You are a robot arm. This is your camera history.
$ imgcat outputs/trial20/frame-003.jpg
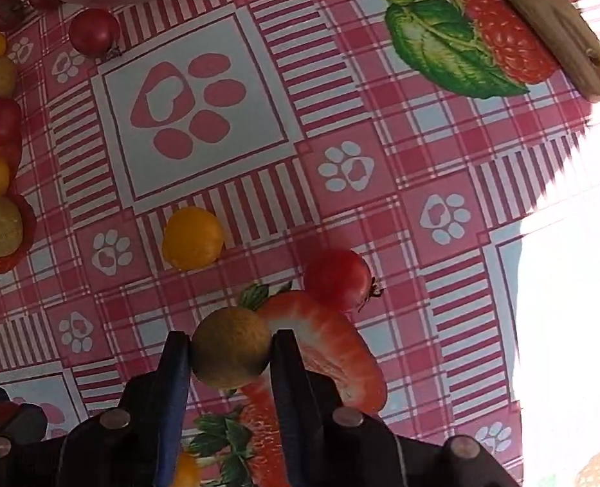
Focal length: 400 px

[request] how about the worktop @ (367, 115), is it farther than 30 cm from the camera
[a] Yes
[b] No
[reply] [b]
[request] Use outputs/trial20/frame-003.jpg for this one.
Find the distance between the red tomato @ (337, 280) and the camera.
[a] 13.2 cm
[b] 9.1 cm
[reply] [a]
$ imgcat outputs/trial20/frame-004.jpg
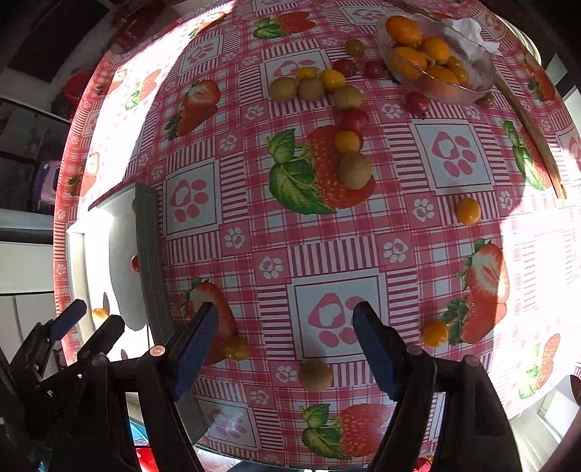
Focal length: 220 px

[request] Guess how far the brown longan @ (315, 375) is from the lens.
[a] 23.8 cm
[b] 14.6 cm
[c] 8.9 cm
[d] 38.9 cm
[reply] [b]
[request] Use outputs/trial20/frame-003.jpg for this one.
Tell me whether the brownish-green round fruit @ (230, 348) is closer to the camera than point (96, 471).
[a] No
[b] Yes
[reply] [a]
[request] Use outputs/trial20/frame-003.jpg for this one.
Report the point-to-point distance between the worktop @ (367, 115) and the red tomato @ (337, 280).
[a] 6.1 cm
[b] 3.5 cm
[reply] [a]
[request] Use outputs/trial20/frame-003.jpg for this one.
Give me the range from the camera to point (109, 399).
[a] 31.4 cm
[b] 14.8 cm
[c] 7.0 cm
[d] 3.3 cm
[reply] [b]
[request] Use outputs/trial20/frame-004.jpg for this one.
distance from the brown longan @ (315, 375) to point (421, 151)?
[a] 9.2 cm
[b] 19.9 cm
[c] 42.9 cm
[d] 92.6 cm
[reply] [b]
